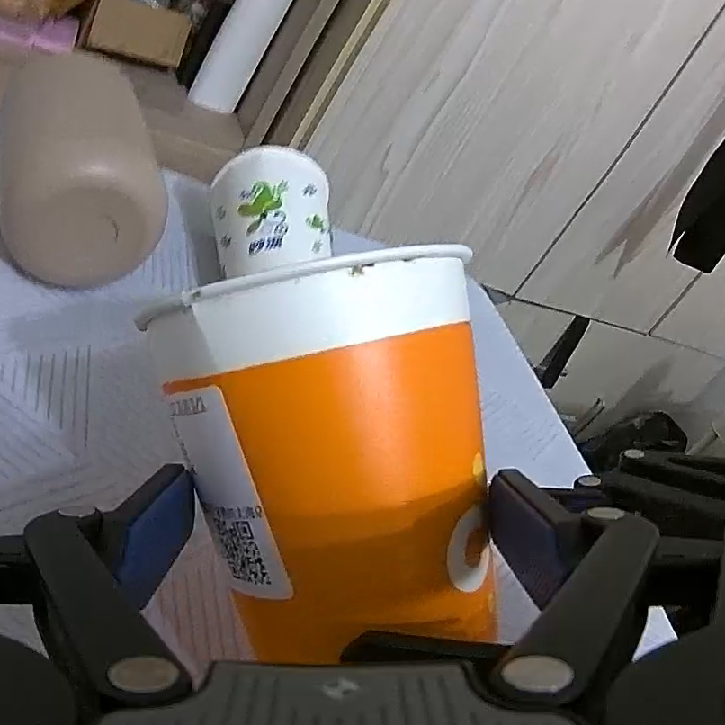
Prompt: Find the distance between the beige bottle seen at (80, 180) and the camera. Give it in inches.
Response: 9.8 inches.

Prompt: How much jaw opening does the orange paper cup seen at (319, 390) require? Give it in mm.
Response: 62 millimetres.

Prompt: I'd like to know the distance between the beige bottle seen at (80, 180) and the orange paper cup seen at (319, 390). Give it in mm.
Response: 173 millimetres.

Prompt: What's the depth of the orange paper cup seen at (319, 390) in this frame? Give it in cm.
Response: 12.4 centimetres.

